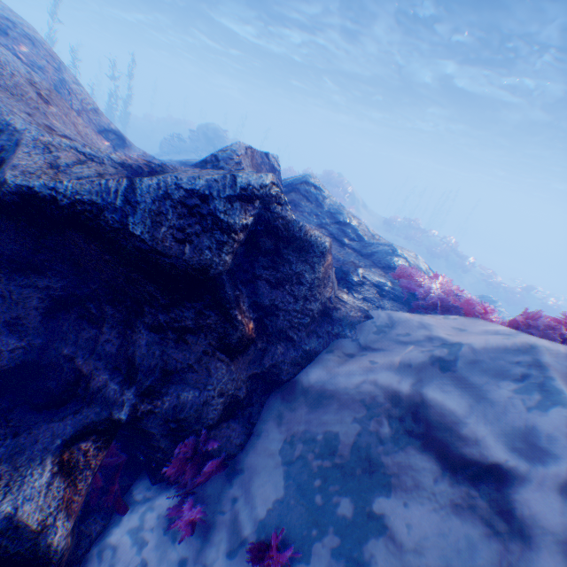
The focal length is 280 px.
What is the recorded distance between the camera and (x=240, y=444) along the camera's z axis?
3510 mm

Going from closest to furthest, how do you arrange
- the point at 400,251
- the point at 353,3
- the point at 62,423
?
1. the point at 62,423
2. the point at 400,251
3. the point at 353,3

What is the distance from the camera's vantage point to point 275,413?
3.71 m

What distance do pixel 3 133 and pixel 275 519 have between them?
4.88m

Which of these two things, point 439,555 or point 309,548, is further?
point 309,548

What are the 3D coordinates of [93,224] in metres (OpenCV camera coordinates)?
(-1.73, -0.53, 2.57)

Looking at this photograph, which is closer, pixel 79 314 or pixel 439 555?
pixel 439 555

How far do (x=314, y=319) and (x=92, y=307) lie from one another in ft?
9.24

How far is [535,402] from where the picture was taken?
2887 mm

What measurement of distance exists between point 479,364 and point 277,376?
2.47m

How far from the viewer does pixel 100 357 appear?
10.4 ft

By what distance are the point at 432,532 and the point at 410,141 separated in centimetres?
5106

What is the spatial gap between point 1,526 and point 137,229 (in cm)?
241

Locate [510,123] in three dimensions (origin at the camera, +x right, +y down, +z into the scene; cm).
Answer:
(1894, -1333, 2362)

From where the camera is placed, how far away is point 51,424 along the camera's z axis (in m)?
2.73

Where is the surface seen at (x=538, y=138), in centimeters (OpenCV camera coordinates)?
(2218, -1261, 2469)

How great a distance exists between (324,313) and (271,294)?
101cm

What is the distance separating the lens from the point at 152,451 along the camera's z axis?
324 centimetres

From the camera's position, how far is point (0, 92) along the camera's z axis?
129 inches

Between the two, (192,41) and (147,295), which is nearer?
(147,295)

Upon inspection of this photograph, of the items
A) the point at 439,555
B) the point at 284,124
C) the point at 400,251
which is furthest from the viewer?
the point at 284,124

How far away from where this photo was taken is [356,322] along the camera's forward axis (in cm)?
453

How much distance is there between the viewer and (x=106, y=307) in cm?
321
